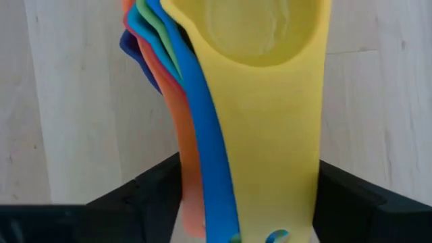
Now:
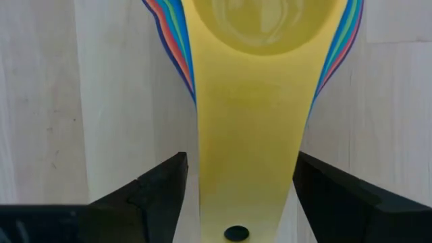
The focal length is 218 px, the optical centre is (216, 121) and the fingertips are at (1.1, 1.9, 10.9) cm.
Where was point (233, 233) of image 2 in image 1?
out of view
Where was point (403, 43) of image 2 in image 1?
[347, 53]
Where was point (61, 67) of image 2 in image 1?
[19, 96]
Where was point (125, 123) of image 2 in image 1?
[88, 145]
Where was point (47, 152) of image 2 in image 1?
[7, 183]
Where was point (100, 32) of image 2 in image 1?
[58, 58]
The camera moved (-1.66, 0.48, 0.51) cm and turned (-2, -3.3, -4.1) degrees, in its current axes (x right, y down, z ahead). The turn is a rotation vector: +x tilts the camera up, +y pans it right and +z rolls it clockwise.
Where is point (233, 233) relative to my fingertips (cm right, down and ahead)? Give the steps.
In image 1: out of view, so can't triangulate
Estimated depth ~ 9.4 cm
Right of the camera = (x - centre x) * depth / focal length = (233 - 216) * 9.4 / 218 = 0.7 cm
Down from the camera = (y - centre y) * depth / focal length = (233 - 121) * 9.4 / 218 = 4.8 cm
From the fingertips = (right, down, depth) - fingertips = (0.7, 4.8, 9.4) - (1.1, 1.9, 10.9) = (-0.4, 2.9, -1.5) cm
Would closing now pinch that exact spot? no
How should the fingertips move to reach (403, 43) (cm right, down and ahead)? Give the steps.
In image 1: (347, 53)
Lens distortion: small
Corrected for the turn = (347, 53) rotated by (2, 3.3, 4.1) degrees = (371, 52)
Shift in x = 371 - 403 = -32 px
Pixels from centre = 371 - 216 = 155 px
Depth = (focal length * move right - pixels from centre * move ahead) / shift = (218 * (-1.66) - 155 * 0.51) / (-32) = (-361.88 - 79.05) / (-32) = -440.93 / (-32) = 13.8 cm
Right of the camera ~ 12.0 cm
Down from the camera ~ -5.0 cm
From the fingertips = (right, down, depth) - fingertips = (12.0, -5.0, 13.8) - (1.1, 1.9, 10.9) = (10.9, -6.9, 2.9) cm
Would closing now pinch that exact spot? no
